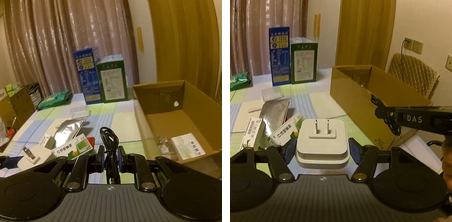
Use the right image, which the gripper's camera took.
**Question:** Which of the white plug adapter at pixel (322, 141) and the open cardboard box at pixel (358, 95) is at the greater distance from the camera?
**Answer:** I think the open cardboard box.

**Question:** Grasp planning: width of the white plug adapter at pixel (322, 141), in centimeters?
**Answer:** 5.5 cm or so.

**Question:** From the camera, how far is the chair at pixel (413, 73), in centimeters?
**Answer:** 69.3 cm from the camera.

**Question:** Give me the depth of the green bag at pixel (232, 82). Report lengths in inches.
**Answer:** Roughly 19.9 in.

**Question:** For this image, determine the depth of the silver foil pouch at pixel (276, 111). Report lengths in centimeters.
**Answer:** The camera is 35.7 cm from the silver foil pouch at pixel (276, 111).

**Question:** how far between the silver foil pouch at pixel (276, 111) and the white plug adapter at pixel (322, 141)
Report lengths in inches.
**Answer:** approx 10.4 in

